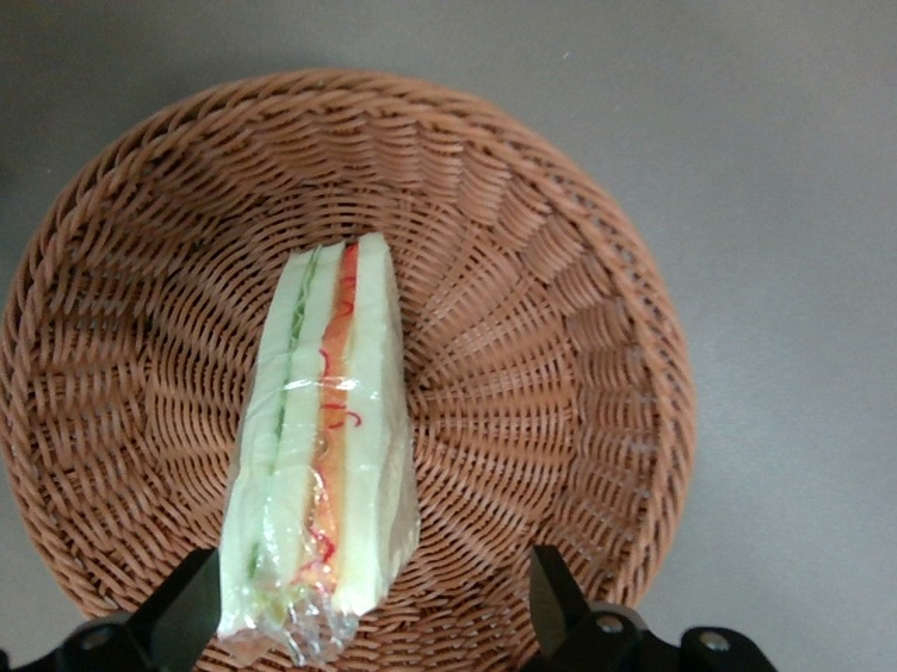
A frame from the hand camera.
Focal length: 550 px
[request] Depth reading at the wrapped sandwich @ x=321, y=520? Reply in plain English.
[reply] Around 16.2 cm.
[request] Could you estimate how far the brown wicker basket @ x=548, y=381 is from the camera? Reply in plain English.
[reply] Around 25.6 cm.
